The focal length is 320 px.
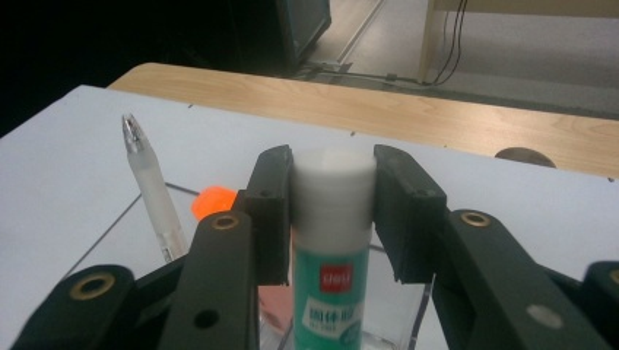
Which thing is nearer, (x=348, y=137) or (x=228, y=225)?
(x=228, y=225)

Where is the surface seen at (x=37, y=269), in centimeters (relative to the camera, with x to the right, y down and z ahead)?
(-21.3, 7.4, 24.7)

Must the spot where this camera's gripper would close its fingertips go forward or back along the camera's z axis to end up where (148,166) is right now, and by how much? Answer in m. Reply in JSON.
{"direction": "forward", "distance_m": 0.025}

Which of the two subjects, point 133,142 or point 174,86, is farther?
point 174,86

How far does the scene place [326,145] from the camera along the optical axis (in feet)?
0.982

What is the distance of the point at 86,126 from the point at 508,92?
1548mm

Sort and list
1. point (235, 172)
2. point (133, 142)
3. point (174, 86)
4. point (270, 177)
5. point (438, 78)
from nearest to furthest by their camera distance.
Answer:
point (270, 177), point (133, 142), point (235, 172), point (174, 86), point (438, 78)

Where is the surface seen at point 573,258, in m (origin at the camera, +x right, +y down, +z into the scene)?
(0.170, 0.054, 0.202)

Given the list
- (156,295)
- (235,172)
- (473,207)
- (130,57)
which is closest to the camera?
(156,295)

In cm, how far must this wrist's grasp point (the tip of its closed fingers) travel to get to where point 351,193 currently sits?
2.2

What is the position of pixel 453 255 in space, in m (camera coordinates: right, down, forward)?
(0.031, 0.017, 0.068)

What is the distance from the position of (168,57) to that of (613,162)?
4.971ft

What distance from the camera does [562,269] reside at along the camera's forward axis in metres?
0.199

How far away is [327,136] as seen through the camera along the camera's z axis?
30.7 cm

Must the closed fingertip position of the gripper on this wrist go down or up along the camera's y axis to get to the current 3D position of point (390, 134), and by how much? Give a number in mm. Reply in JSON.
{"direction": "up", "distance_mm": 48}

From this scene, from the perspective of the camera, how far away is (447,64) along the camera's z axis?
1.575 meters

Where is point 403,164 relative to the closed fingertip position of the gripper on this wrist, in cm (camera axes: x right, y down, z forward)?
(1.9, -1.0, -2.0)

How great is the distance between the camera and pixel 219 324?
0.156 feet

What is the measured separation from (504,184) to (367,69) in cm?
149.6

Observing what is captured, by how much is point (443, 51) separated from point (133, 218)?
176.4 cm

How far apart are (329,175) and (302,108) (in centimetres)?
29.6

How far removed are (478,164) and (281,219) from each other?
237 mm

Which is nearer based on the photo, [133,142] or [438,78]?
[133,142]

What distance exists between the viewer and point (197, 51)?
133.4cm

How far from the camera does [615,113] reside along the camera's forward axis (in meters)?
1.226

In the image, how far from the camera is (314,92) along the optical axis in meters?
0.395

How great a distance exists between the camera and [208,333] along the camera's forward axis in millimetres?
46
